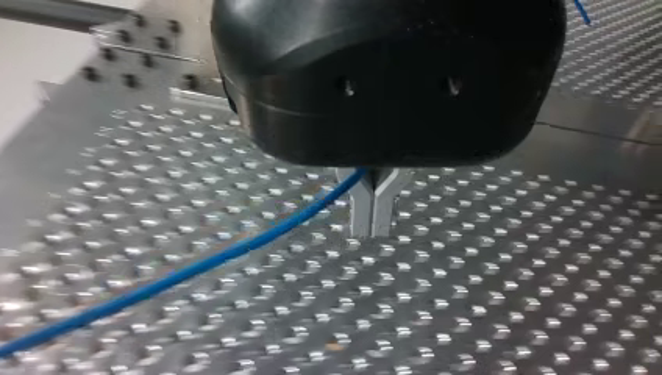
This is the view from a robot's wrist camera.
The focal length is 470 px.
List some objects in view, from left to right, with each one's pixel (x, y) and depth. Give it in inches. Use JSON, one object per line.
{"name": "black bolt", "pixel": [89, 72], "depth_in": 13.3}
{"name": "black bolt", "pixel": [124, 36], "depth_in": 15.1}
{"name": "black bolt", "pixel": [130, 80], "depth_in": 13.5}
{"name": "black bolt", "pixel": [163, 44], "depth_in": 15.2}
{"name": "black bolt", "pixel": [191, 82], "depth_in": 13.8}

